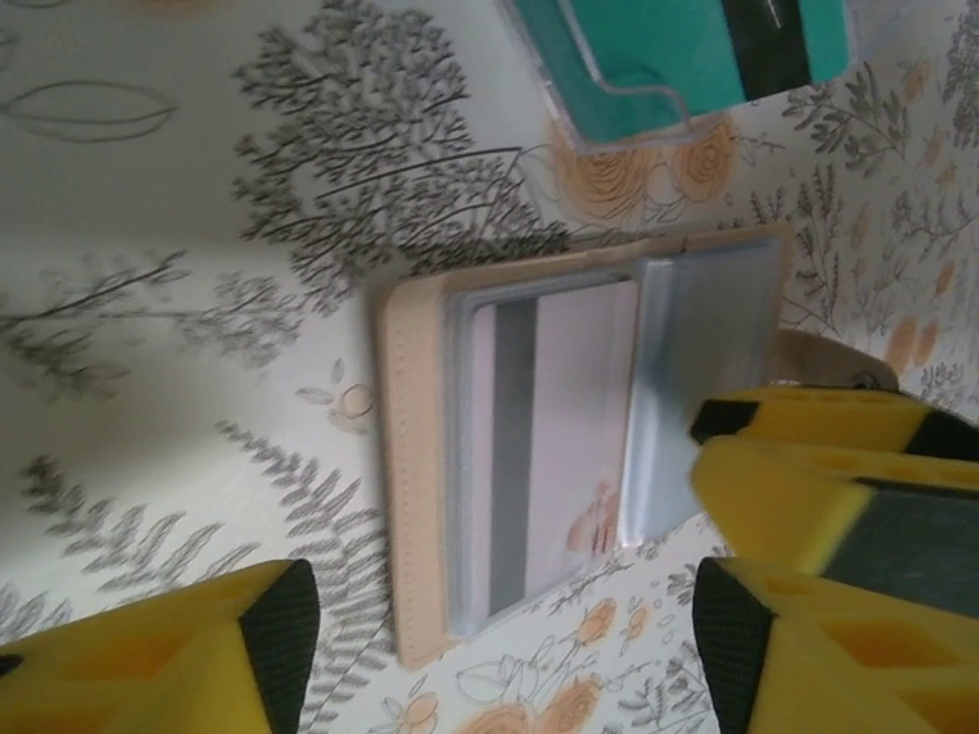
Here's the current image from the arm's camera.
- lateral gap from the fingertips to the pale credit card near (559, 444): 1.5 cm right.
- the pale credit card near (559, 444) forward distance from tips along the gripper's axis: 6.3 cm.
